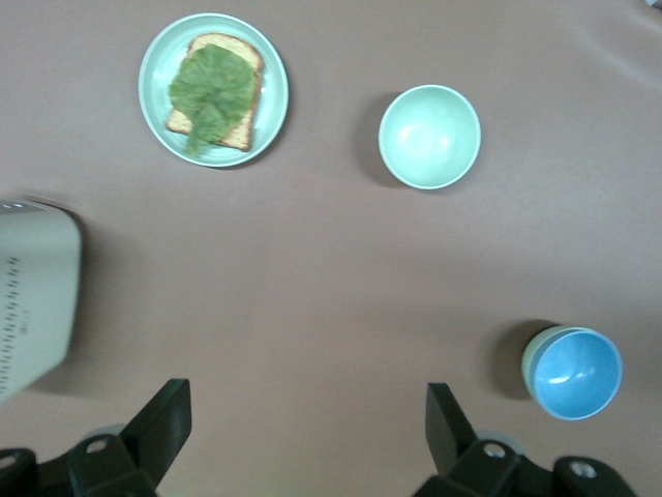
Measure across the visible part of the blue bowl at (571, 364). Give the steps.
Actual size ≈ 13.8 cm
Edge pixels: (537, 335), (606, 404)
Apparent size = √((606 - 537)² + (404 - 335)²) = 98 px
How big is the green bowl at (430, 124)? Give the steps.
Actual size ≈ 13.6 cm
Edge pixels: (429, 85), (429, 188)
Apparent size = 188 - 85 = 103 px
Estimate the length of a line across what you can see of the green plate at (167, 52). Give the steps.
Actual size ≈ 20.0 cm
Edge pixels: (139, 90), (288, 90)
Apparent size = 288 - 139 = 149 px
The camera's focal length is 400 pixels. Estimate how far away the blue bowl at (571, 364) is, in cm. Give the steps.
Depth = focal length × actual size / apparent size = 400 × 13.8 / 98 = 56.3 cm
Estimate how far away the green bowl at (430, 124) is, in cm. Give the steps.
Depth = focal length × actual size / apparent size = 400 × 13.6 / 103 = 52.8 cm
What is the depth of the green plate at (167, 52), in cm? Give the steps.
Depth = focal length × actual size / apparent size = 400 × 20.0 / 149 = 53.7 cm
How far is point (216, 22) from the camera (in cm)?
53.5
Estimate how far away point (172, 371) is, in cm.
62.5
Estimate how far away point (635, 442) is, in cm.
67.4
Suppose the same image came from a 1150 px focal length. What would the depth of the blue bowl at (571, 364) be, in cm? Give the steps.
Depth = focal length × actual size / apparent size = 1150 × 13.8 / 98 = 161.9 cm
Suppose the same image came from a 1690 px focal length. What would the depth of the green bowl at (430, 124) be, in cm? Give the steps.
Depth = focal length × actual size / apparent size = 1690 × 13.6 / 103 = 223.1 cm
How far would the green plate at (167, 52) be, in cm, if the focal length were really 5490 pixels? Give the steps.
Depth = focal length × actual size / apparent size = 5490 × 20.0 / 149 = 736.9 cm
